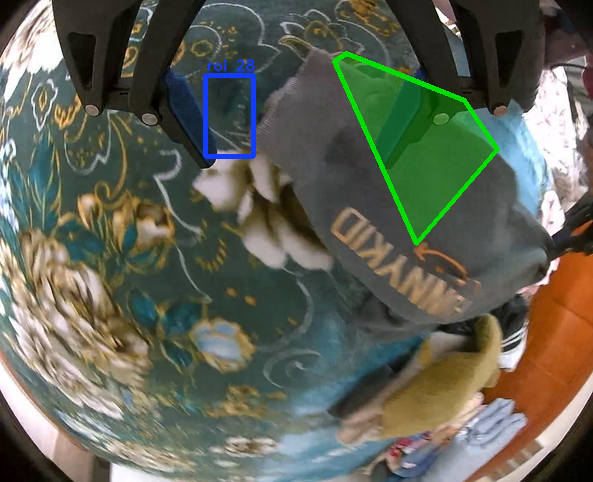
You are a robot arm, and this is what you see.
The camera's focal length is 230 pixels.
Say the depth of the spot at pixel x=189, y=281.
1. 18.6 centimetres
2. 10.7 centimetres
1

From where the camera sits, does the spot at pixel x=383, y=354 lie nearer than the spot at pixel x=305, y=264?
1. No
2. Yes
1

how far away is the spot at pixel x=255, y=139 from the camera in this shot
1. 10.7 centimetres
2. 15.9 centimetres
2

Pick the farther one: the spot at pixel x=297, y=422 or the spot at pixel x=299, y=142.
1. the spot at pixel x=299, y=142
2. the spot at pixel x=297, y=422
2

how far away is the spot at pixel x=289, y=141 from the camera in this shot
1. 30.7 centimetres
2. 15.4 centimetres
2

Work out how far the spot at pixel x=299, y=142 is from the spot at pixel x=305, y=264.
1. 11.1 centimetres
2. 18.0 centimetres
1

